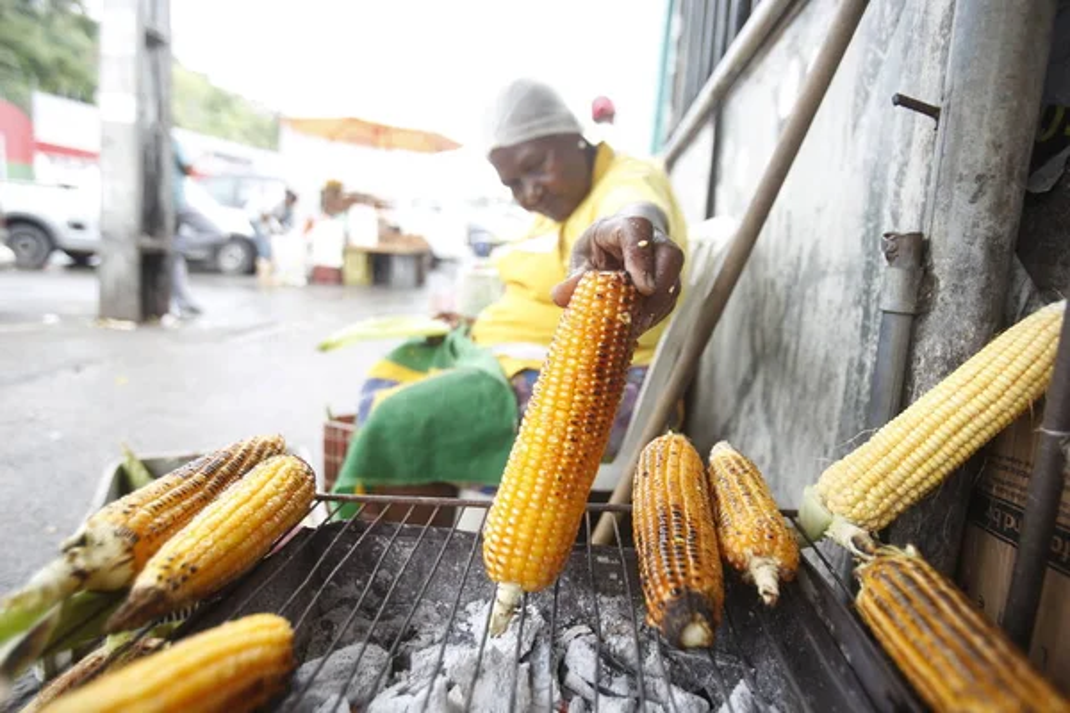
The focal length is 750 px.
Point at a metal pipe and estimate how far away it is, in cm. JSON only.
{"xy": [890, 344], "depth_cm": 102.9}
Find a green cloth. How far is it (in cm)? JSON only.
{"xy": [436, 421], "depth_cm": 157.7}
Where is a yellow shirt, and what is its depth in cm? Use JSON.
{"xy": [551, 262], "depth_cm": 172.3}
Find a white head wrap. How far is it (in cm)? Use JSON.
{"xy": [526, 114], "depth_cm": 161.3}
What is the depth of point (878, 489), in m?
0.915
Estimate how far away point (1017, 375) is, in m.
0.878
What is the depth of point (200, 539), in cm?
88.5
